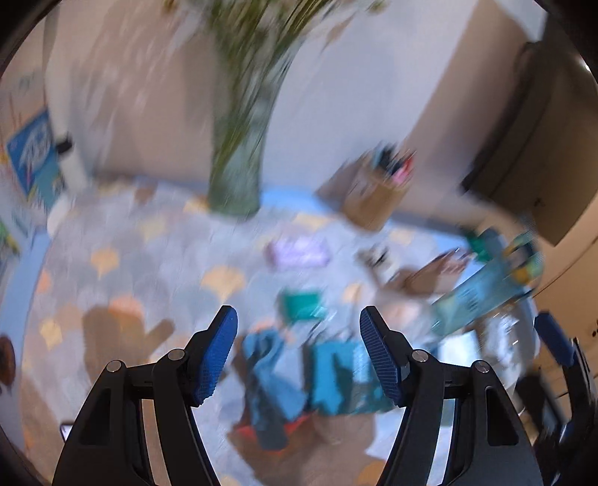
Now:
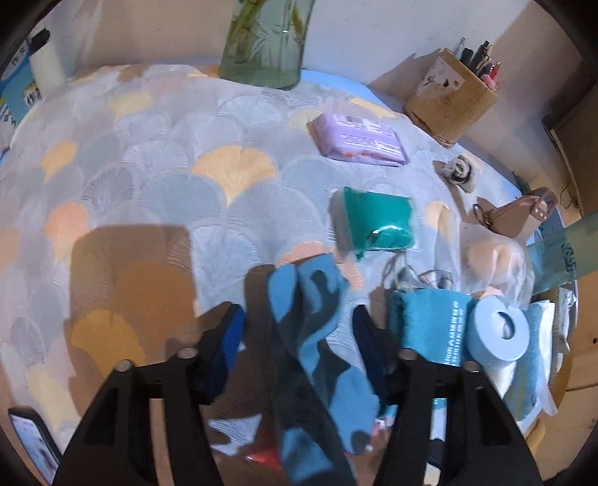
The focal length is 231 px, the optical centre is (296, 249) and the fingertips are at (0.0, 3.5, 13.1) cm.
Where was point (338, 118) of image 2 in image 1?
[282, 242]
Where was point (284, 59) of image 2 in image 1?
[248, 192]
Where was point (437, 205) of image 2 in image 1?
[354, 285]
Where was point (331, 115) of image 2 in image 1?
[278, 240]
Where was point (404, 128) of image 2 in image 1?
[335, 229]
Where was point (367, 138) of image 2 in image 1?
[300, 253]
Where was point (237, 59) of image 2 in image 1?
[218, 194]
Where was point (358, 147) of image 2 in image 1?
[294, 260]
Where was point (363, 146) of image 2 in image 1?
[297, 259]
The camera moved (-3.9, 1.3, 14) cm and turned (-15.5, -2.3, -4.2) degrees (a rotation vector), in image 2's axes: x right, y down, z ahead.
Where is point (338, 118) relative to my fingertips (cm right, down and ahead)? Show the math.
In image 1: (282, 242)
Lens distortion: too large to triangulate
Estimated depth ~ 16.5 cm
Right of the camera ~ 3.5 cm
Down from the camera ~ -10.8 cm
From the fingertips = (right, down, depth) - fingertips = (3.5, -10.8, 16.5) - (0.0, 3.5, 13.1) = (3.5, -14.3, 3.4) cm
Between the fingers? no
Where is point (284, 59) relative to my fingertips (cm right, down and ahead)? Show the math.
In image 1: (248, 192)
Lens distortion: too large to triangulate
Estimated depth ~ 17.1 cm
Right of the camera ~ -1.1 cm
Down from the camera ~ -18.9 cm
From the fingertips = (right, down, depth) - fingertips = (-1.1, -18.9, 17.1) - (0.0, 3.5, 13.1) = (-1.1, -22.4, 4.0) cm
Between the fingers? no
